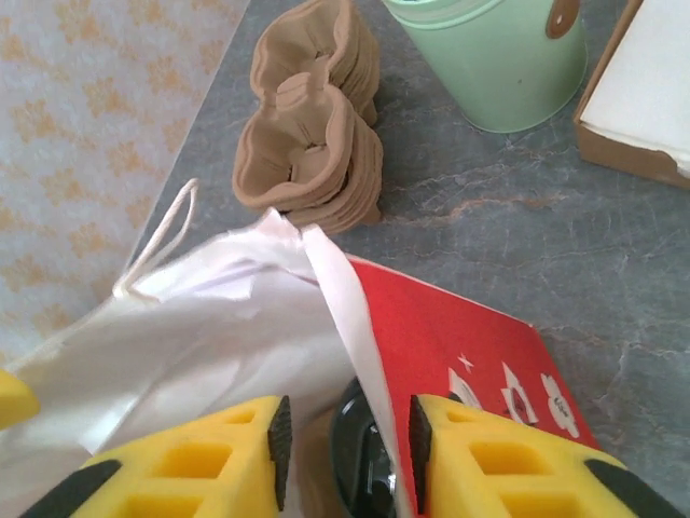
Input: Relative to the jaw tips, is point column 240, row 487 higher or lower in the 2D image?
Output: lower
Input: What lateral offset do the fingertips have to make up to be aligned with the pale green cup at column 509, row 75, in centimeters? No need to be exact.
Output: 11 cm to the right
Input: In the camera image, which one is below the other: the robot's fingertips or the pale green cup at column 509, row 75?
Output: the robot's fingertips
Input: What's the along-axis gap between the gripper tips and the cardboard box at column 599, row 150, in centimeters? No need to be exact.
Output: 21 cm
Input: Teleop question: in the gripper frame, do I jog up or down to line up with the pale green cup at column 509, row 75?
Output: up
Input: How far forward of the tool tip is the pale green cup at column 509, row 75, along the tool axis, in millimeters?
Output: 237 mm
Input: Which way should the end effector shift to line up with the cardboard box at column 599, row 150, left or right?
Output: right
